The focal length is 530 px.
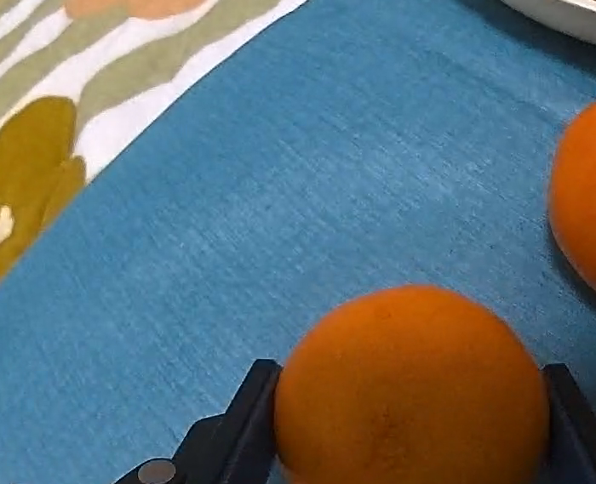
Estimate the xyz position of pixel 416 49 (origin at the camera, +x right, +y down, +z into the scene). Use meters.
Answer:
(0.043, -0.074, 0.188)

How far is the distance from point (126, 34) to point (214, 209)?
1.546 ft

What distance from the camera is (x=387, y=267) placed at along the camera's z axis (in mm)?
151

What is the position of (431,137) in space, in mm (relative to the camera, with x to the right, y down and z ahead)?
(44, -35, 167)

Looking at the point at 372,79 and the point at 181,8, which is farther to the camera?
the point at 181,8

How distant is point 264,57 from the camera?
209 millimetres

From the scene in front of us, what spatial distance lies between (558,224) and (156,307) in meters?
0.123

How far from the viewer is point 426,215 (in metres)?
0.155

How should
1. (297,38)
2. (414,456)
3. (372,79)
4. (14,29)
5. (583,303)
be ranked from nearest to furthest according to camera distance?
(414,456), (583,303), (372,79), (297,38), (14,29)

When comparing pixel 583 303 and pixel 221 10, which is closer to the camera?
pixel 583 303

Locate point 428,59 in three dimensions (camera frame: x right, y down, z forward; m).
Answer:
(0.047, -0.069, 0.184)

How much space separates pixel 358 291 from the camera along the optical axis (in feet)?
0.491

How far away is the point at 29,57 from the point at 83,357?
0.570 m

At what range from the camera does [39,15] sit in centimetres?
63.1

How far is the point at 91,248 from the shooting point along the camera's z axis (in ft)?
0.605

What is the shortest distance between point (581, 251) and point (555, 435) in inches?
1.77

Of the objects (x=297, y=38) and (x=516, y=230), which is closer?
(x=516, y=230)

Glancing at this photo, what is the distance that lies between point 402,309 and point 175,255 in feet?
0.313

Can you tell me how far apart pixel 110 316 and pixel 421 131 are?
12.2 centimetres

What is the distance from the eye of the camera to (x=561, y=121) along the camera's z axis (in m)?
0.158

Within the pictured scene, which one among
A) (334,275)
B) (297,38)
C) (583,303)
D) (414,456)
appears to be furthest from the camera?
(297,38)

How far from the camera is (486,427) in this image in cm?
8.5

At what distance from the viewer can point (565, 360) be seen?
12.4 centimetres
